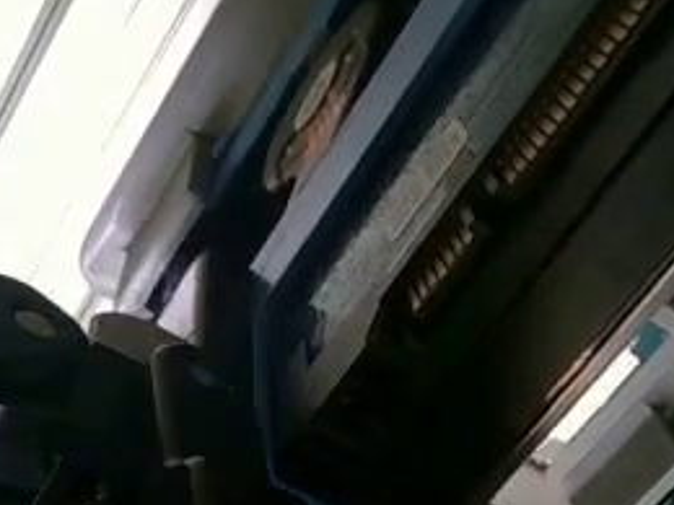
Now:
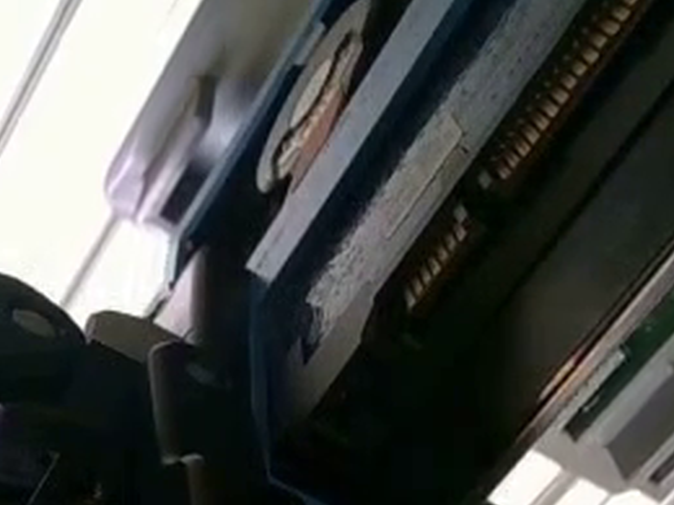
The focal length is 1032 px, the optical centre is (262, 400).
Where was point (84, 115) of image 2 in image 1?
[55, 178]
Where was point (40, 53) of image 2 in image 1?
[1, 105]
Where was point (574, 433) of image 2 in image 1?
out of view
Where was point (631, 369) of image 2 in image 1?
out of view
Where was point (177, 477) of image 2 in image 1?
on the gripper
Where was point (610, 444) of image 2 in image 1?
out of view
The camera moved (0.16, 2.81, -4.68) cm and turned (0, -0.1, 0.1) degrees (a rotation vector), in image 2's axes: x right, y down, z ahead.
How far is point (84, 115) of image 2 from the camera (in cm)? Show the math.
Same point in image 1: (55, 178)
Lens distortion: small
With the camera's turn undone = (55, 178) rotated by (0, 0.1, -0.1) degrees = (56, 178)
Disparity in y = 178 − 115 = 63 px
Pixels from centre = 178 − 400 = -222 px
Depth = (focal length × move down − pixels from centre × move ahead) / disparity = (1032 × 2.81 − (-222) × (-4.68)) / 63 = (2899.92 − 1038.96) / 63 = 1860.96 / 63 = 29.5 cm
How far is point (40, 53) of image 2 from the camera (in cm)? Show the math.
Same point in image 1: (1, 105)
Lens distortion: small
With the camera's turn undone = (1, 105) rotated by (0, 0.1, -0.1) degrees = (2, 106)
Disparity in y = 106 − 53 = 53 px
Pixels from centre = 106 − 400 = -294 px
Depth = (focal length × move down − pixels from centre × move ahead) / disparity = (1032 × 2.81 − (-294) × (-4.68)) / 53 = (2899.92 − 1375.92) / 53 = 1524 / 53 = 28.8 cm
